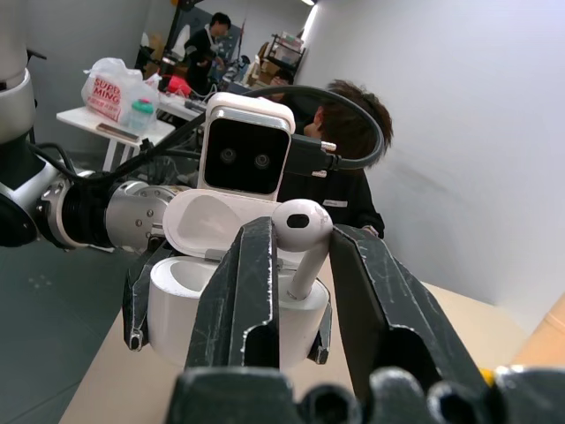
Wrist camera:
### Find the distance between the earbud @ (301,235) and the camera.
9.8 centimeters

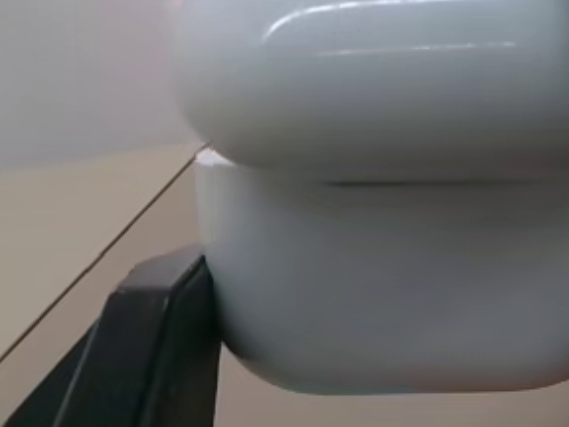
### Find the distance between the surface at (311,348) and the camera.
8.8 centimeters

